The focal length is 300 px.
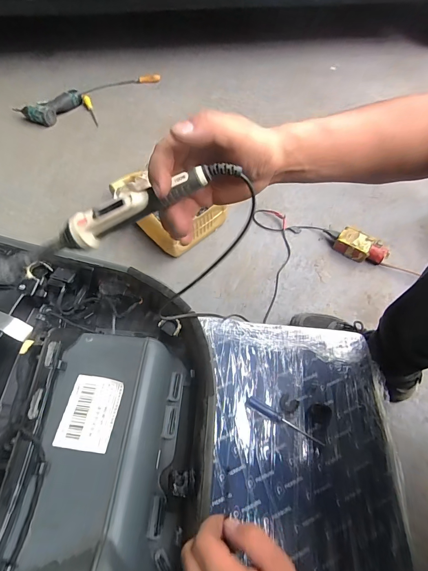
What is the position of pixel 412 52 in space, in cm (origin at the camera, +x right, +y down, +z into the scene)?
(109.9, -129.3, 165.8)

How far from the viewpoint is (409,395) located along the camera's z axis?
595 mm

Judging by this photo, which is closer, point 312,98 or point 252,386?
point 252,386

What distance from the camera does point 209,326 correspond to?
49.8 centimetres

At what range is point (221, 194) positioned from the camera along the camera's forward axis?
0.297m

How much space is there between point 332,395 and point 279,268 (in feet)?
1.297

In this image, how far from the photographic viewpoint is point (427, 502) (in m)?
0.527

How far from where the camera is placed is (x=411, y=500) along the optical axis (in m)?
0.527

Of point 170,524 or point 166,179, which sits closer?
point 166,179

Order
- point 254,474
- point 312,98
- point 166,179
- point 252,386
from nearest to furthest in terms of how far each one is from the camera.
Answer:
point 166,179 → point 254,474 → point 252,386 → point 312,98

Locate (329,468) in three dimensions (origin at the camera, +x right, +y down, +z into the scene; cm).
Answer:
(15.6, 24.5, 40.2)

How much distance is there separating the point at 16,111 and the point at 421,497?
1619 mm

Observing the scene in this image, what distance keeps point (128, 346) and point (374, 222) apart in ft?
2.642

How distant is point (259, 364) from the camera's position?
0.471m

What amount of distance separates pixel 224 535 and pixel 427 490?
49.4cm

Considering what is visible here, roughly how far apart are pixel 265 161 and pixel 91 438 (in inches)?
13.39

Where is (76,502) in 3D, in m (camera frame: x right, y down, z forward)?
(-0.138, 0.218, 0.300)

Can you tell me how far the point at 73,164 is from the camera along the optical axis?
3.255 ft

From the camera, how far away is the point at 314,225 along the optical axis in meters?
0.880

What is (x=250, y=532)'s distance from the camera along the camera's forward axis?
25.4 cm

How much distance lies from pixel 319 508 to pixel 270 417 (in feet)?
0.388

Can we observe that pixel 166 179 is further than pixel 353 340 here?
No

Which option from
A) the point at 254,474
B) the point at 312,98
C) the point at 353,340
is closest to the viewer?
the point at 254,474
